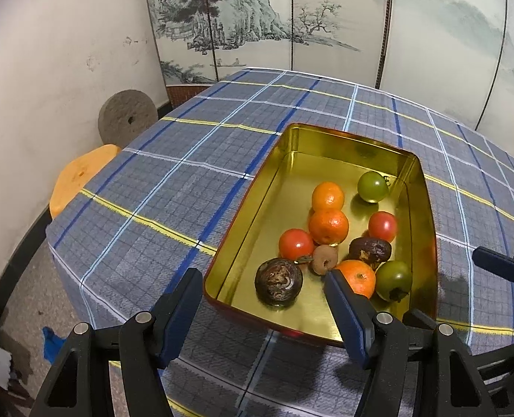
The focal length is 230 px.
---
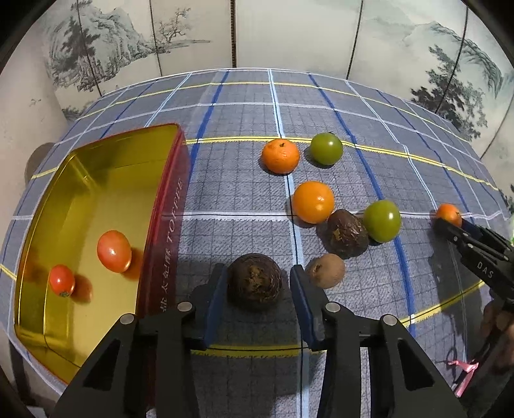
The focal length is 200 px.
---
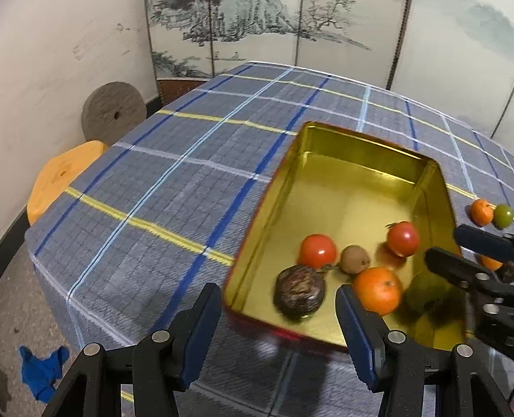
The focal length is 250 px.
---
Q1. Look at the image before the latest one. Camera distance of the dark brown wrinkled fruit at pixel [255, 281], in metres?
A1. The dark brown wrinkled fruit at pixel [255, 281] sits about 0.12 m away.

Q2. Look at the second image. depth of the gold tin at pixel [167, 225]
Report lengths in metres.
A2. About 0.13 m.

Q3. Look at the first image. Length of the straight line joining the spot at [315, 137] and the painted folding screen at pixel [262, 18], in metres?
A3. Close to 1.08 m.

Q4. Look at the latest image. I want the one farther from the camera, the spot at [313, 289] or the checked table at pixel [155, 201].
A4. Probably the checked table at pixel [155, 201].

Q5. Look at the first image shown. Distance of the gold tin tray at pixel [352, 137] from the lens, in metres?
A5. That's 0.26 m.

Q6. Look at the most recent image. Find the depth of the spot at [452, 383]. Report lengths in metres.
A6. Maybe 0.04 m.

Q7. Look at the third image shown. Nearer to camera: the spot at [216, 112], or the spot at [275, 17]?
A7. The spot at [216, 112] is the nearer one.

